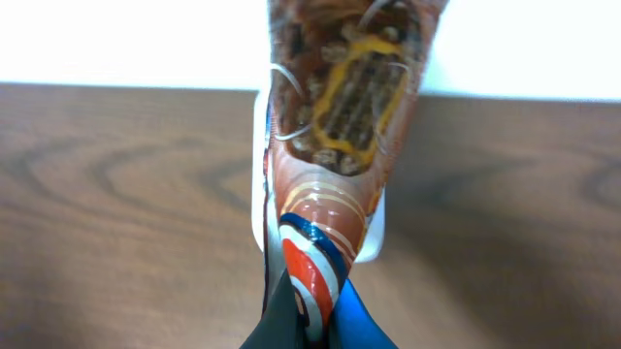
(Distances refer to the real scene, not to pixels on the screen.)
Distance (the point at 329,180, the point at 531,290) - 25.8 centimeters
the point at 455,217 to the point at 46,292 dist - 34.8 centimeters
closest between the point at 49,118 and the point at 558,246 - the point at 558,246
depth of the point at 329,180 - 6.4 centimeters
